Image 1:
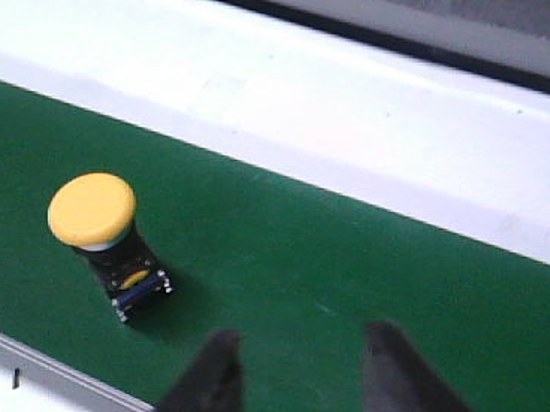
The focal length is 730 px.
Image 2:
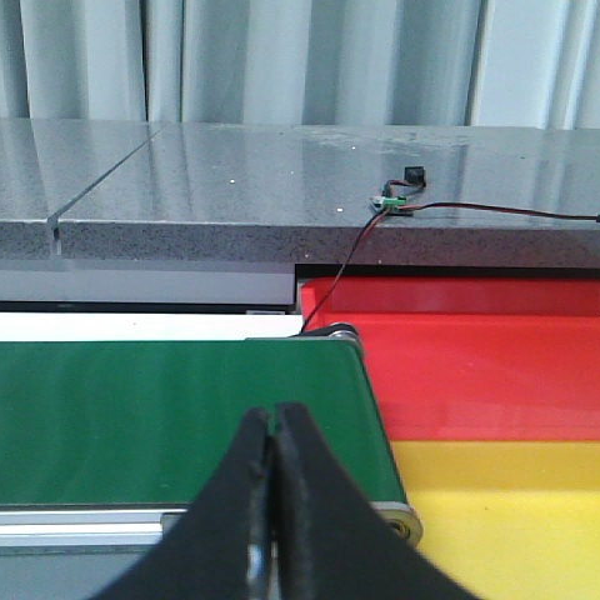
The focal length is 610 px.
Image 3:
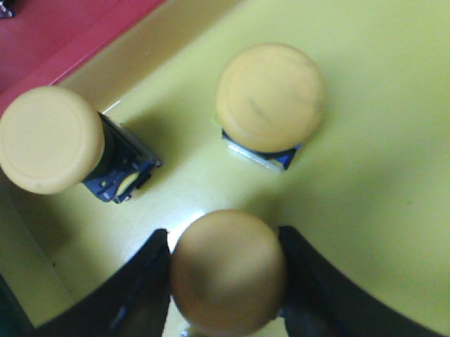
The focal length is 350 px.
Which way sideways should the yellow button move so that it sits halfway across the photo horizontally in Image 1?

Right

